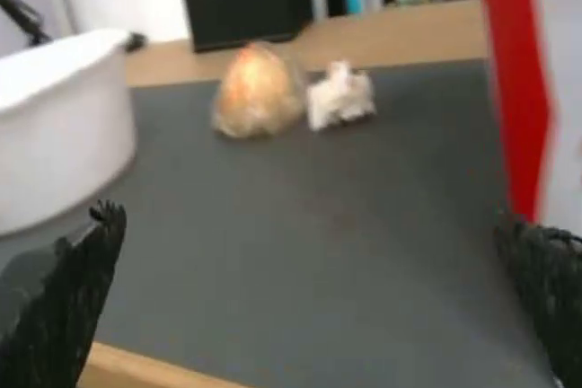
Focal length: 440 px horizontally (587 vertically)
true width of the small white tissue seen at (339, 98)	6.0 centimetres.
